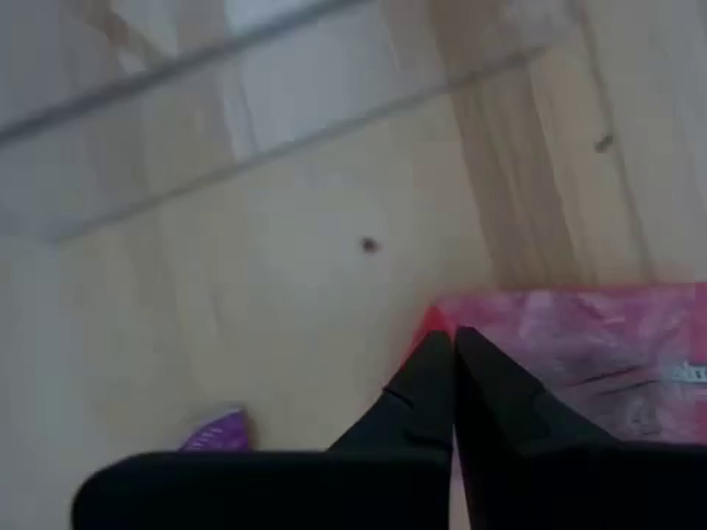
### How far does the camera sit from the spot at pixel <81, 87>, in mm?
About 184 millimetres.

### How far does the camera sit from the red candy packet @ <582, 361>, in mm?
About 152 millimetres.

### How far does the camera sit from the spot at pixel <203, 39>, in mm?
About 178 millimetres.

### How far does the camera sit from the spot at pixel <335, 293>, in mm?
About 169 millimetres.

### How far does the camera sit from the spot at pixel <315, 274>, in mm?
About 170 millimetres.

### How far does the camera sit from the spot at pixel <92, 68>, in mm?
About 184 millimetres.

